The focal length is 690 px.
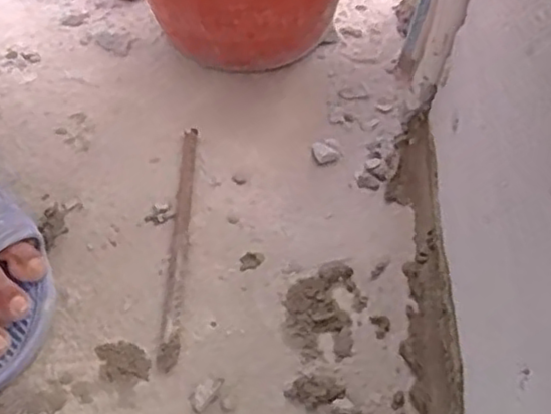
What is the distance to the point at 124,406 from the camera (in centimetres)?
37.7

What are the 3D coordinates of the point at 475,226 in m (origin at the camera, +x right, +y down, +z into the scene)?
(0.108, 0.011, 0.373)

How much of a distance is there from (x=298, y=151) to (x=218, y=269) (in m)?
0.127

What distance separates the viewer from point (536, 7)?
0.324 meters

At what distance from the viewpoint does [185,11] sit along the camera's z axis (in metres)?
0.532

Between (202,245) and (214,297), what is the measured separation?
44mm

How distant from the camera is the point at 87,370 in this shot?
0.390m

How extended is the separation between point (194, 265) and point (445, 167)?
178mm

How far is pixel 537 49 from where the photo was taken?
1.029 ft

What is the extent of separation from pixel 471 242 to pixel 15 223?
269 millimetres

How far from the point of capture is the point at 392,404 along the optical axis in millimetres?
390

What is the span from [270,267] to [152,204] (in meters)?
0.097

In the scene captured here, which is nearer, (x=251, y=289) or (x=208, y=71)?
(x=251, y=289)

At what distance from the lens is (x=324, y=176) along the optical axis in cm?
51.7

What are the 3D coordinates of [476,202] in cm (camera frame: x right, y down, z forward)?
(11.0, -0.2, 37.8)

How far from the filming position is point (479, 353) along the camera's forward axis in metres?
0.347

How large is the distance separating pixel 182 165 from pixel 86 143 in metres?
0.078

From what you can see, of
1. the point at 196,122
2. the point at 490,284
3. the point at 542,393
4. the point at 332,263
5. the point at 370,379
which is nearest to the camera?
the point at 542,393

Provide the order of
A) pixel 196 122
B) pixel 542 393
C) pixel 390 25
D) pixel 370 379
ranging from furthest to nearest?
pixel 390 25
pixel 196 122
pixel 370 379
pixel 542 393

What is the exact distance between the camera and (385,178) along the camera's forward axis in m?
0.509

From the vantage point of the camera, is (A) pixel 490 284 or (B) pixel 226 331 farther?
(B) pixel 226 331

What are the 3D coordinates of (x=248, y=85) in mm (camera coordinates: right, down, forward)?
(-23, -103, 585)

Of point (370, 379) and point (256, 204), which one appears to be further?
point (256, 204)
